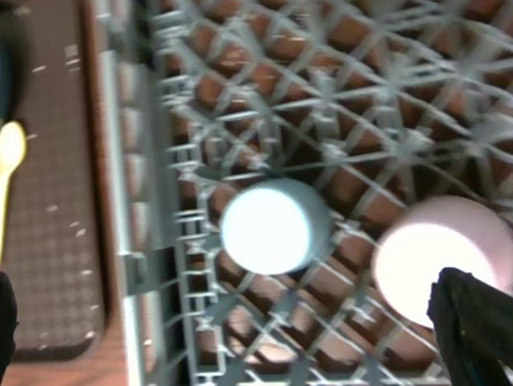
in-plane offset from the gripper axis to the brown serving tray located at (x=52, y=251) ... 17 centimetres to the left, 21 centimetres down.
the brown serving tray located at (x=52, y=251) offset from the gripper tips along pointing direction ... 28 centimetres.
